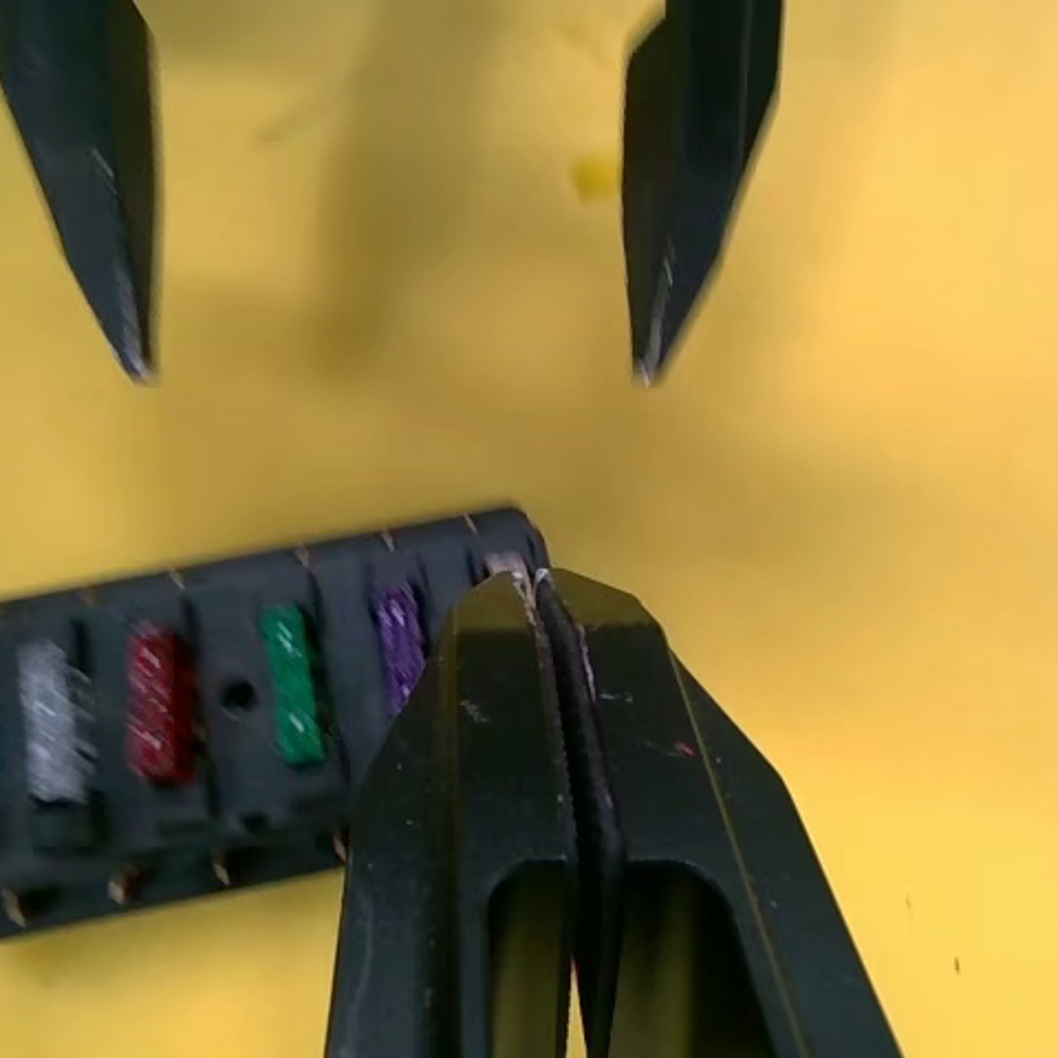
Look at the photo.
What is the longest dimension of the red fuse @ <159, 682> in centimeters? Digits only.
2.0
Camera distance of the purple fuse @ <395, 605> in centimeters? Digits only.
11.9
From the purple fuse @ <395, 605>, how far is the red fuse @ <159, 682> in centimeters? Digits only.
3.3
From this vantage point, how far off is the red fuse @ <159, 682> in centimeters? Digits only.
11.2
